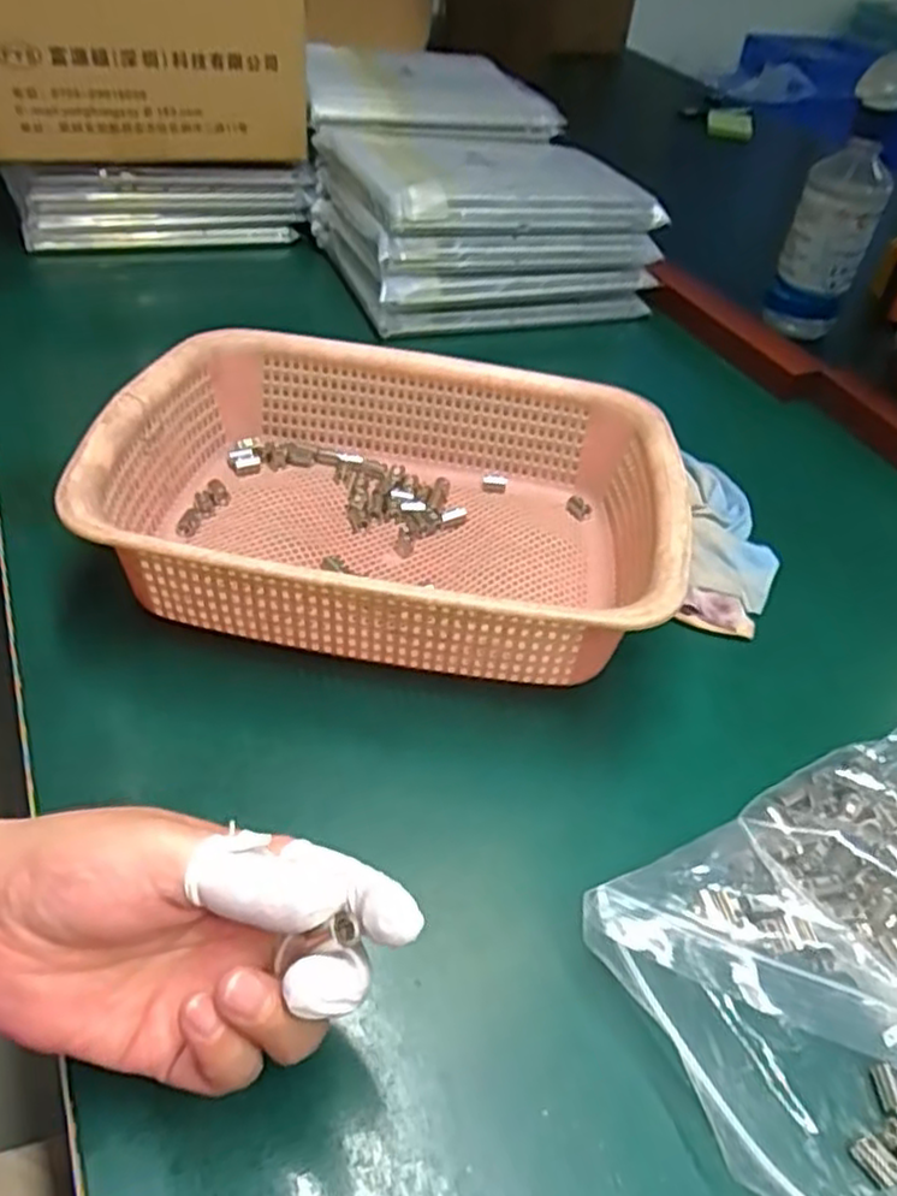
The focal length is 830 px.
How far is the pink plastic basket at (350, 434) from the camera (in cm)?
45.1
